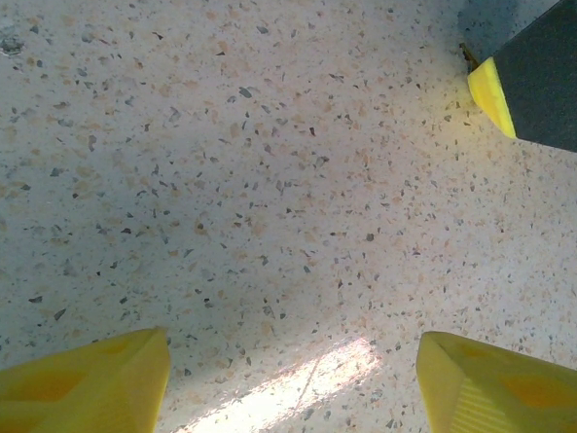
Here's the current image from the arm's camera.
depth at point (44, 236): 110 millimetres.
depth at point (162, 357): 92 millimetres.
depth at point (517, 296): 185 millimetres.
